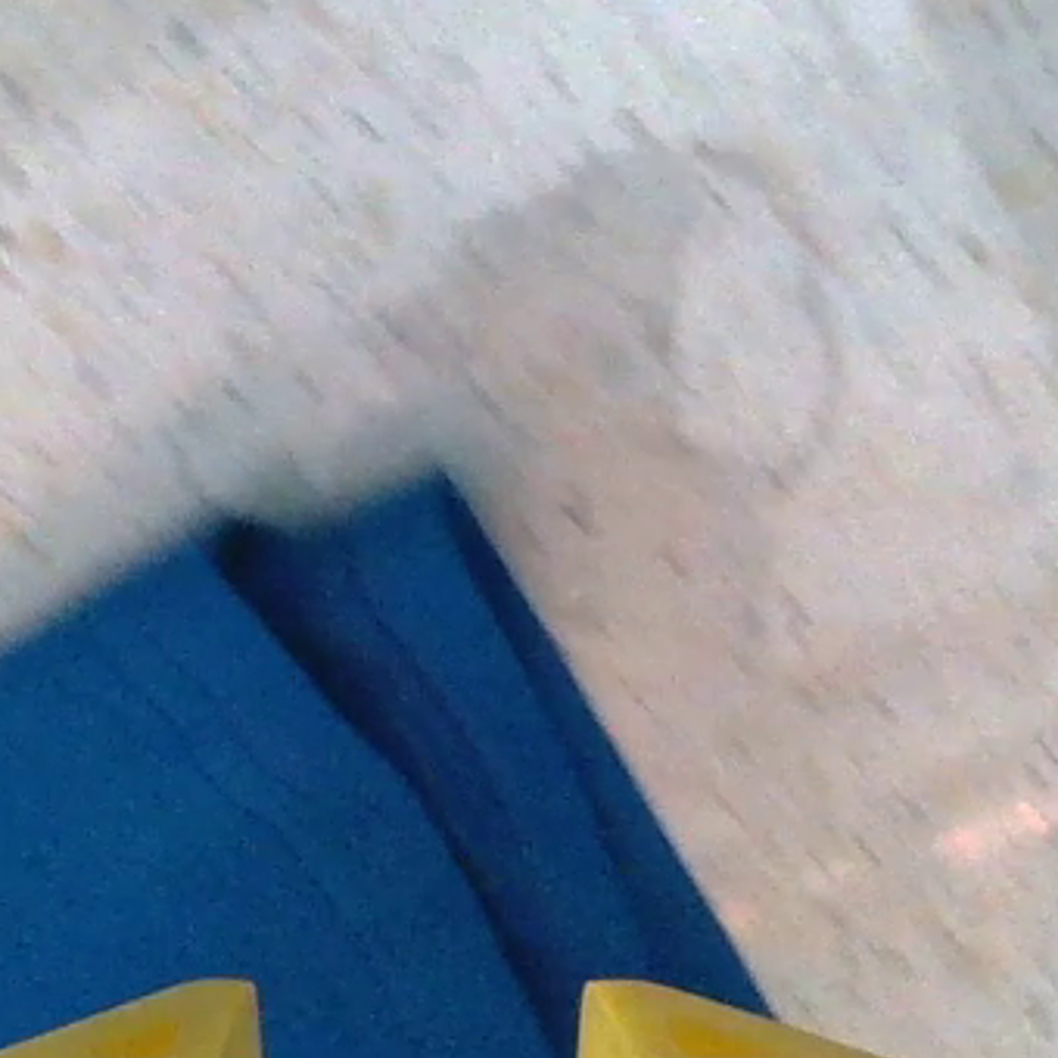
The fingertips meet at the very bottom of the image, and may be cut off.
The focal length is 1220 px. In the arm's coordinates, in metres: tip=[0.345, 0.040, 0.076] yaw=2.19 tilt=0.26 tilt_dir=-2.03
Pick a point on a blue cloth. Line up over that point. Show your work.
Blue cloth: pixel (309, 763)
Where the gripper would land: (478, 751)
Error right in the image: about -0.022 m
Error up in the image: about -0.003 m
Image right, in the arm's axes = (cos(yaw), sin(yaw)) = (cos(2.19), sin(2.19)) = (-0.580, 0.814)
Image up, in the arm's axes = (-sin(yaw), cos(yaw)) = (-0.814, -0.580)
Move = error right * image right + error up * image up = -0.022 * (-0.580, 0.814) + (-0.003) * (-0.814, -0.580) = (0.015, -0.016) m
Goal = tip + move = (0.345, 0.040) + (0.015, -0.016) = (0.360, 0.024) m
Length of the move = sqrt(0.015^2 + (-0.016)^2) = 0.022 m
Lined up already (within 0.02 m)? 0.022 >= 0.02, so no
